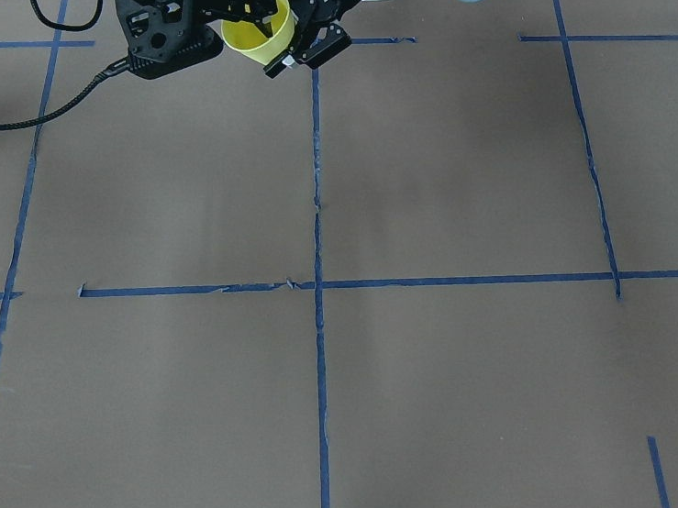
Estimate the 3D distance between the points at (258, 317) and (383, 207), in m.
0.23
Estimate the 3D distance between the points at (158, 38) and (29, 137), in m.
0.47
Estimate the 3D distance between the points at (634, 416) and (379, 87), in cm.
57.1
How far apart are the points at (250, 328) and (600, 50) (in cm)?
69.3
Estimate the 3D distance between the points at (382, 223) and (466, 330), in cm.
18.4
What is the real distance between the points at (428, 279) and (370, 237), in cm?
9.8
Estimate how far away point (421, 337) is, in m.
0.81
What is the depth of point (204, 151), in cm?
91.0
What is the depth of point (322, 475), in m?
0.74
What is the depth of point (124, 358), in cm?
78.2
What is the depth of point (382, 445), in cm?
75.6
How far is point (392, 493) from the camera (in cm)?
73.2
